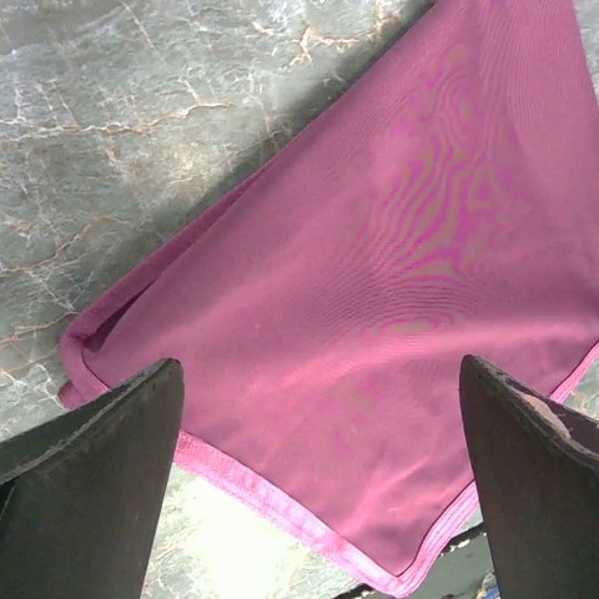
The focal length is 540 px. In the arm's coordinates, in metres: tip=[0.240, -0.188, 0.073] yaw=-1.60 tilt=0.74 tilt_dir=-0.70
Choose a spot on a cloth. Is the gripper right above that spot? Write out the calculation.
Cloth: pixel (417, 243)
Spot straight below the gripper: (239, 306)
Gap right in the image ≈ 0.085 m
Gap up in the image ≈ 0.013 m
Image right, in the arm's axes = (cos(yaw), sin(yaw)) = (cos(-1.60), sin(-1.60)) = (-0.029, -1.000)
Image up, in the arm's axes = (-sin(yaw), cos(yaw)) = (1.000, -0.029)
Move = gap right * image right + gap up * image up = 0.085 * (-0.029, -1.000) + 0.013 * (1.000, -0.029) = (0.011, -0.085) m
Goal = tip + move = (0.240, -0.188) + (0.011, -0.085) = (0.251, -0.273) m
Length of the move = sqrt(0.011^2 + (-0.085)^2) = 0.086 m
Lined up (within 0.02 m)? 0.086 >= 0.02, so no
